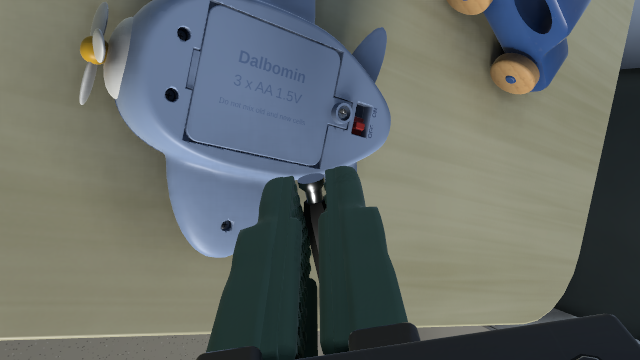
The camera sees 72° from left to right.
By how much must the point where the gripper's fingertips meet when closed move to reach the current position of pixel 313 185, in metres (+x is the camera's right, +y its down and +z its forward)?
(-0.001, -0.008, -0.009)

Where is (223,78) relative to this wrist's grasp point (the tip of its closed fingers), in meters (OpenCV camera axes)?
(-0.035, -0.047, 0.011)

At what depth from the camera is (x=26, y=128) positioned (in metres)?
0.180

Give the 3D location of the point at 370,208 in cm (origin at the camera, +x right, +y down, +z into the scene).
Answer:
(1.4, 0.8, 11.8)

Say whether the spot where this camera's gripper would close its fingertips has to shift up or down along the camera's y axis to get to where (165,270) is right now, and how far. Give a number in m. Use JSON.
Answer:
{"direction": "down", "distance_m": 0.035}

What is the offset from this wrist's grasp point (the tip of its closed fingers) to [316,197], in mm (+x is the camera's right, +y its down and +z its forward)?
(0, -4, -6)

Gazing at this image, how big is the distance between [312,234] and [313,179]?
0.065ft

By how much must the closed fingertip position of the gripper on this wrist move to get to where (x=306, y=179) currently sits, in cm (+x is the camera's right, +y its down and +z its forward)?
(-0.4, -1.0, -0.6)

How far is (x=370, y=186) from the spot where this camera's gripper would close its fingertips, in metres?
0.131

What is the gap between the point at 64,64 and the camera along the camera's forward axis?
0.604ft

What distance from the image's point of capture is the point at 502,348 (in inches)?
2.38

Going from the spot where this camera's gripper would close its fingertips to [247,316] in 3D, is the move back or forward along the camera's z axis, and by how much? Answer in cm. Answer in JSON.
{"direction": "back", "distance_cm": 6.4}

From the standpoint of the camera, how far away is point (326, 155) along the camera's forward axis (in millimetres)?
193

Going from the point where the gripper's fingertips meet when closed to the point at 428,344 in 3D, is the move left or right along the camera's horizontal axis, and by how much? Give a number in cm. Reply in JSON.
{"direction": "right", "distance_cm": 1.7}

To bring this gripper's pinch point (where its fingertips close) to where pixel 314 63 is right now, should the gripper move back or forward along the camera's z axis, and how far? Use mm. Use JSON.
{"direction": "forward", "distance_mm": 31}

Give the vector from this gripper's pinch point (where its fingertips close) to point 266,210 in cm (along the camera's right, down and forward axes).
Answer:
(-1.5, 0.0, -2.5)

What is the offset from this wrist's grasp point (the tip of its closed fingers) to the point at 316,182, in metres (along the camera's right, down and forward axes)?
(0.000, -0.009, -0.009)

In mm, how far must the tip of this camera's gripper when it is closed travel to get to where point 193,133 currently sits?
53
